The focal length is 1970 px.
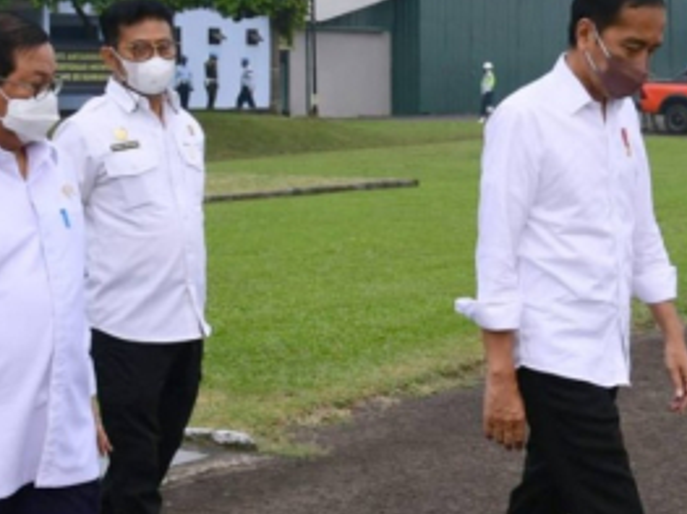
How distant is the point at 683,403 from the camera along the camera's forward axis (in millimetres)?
5067

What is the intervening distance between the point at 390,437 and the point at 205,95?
4988 cm

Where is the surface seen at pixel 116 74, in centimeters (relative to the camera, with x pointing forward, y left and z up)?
(611, 70, 56)

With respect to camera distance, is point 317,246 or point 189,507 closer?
point 189,507

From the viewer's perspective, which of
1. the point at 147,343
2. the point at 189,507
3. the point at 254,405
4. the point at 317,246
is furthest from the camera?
the point at 317,246

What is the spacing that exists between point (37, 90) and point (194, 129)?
1865 millimetres

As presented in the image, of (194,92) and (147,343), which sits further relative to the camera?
(194,92)

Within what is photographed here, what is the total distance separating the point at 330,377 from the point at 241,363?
72 cm

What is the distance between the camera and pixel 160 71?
6.00m

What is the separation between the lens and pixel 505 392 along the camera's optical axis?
4.71m

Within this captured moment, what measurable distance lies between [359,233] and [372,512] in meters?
12.0

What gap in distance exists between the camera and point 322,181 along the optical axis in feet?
92.7

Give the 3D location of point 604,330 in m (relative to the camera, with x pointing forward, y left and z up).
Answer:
(4.78, -0.63, -0.18)

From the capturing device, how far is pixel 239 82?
5833cm

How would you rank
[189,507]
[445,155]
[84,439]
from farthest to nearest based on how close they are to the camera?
[445,155] → [189,507] → [84,439]

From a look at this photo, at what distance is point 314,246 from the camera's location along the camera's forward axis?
18104 millimetres

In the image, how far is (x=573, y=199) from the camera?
4.77 metres

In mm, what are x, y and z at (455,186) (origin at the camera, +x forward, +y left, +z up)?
(27365, -1556, 975)

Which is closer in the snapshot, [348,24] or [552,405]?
[552,405]

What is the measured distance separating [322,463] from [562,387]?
3828 mm

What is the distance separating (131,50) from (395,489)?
8.56 ft

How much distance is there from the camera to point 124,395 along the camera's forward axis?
5.98 metres

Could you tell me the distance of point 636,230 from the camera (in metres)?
5.04
